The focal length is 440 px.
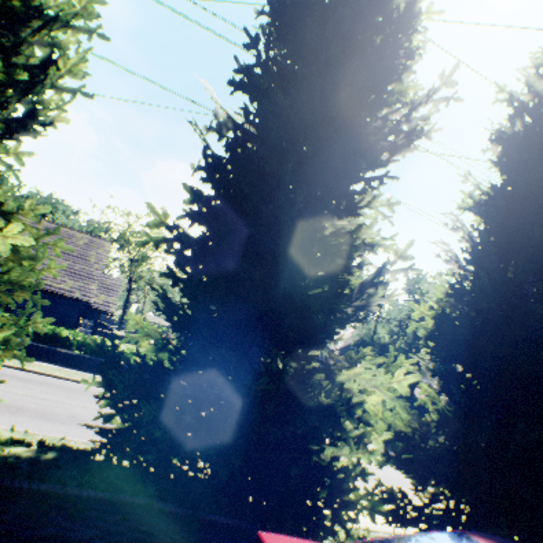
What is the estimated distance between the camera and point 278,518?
17.7 ft

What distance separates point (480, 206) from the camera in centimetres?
956

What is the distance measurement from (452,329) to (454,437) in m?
2.28

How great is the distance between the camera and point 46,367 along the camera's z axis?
63.1 feet

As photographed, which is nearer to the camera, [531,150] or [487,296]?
[487,296]

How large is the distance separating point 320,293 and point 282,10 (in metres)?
4.75

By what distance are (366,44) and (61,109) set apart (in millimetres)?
4701

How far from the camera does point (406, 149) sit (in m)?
7.71

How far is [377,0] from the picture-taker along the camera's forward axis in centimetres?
708

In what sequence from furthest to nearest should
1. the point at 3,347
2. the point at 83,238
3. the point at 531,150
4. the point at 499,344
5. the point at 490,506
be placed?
1. the point at 83,238
2. the point at 531,150
3. the point at 499,344
4. the point at 490,506
5. the point at 3,347

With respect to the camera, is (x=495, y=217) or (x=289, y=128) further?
(x=495, y=217)

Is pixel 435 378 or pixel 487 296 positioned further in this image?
pixel 435 378

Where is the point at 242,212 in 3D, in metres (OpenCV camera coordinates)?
(-0.42, -0.84, 6.53)

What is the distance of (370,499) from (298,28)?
27.7 ft

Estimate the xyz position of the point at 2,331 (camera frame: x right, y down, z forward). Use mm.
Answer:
(-3227, 736, 5201)

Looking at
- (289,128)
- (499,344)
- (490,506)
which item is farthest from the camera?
(499,344)

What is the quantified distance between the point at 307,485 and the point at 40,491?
326 centimetres

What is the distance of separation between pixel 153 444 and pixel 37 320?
7.47 feet

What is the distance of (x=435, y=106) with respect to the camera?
7.18 metres

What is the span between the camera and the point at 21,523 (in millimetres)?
3589

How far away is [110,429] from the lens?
626cm

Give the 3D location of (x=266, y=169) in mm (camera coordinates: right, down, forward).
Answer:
(-86, -1504, 6822)

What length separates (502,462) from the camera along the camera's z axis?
23.6 ft
